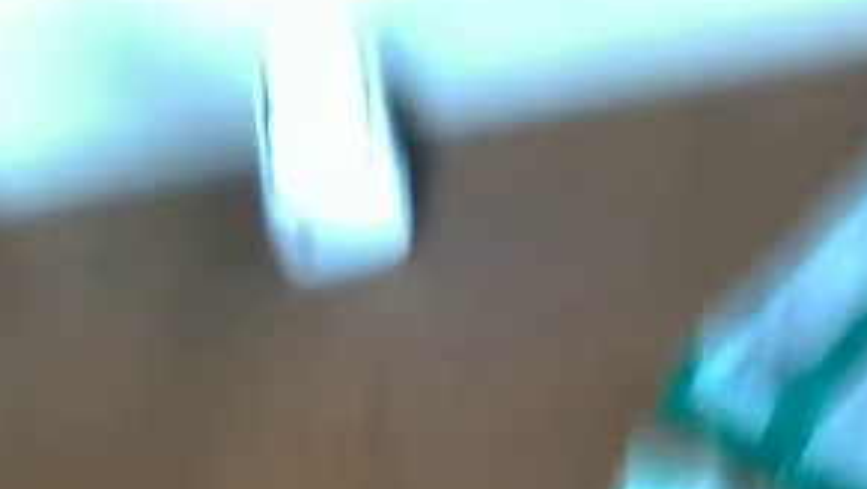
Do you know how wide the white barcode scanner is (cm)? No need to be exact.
Approximately 10 cm
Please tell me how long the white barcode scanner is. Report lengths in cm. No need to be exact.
Approximately 19 cm
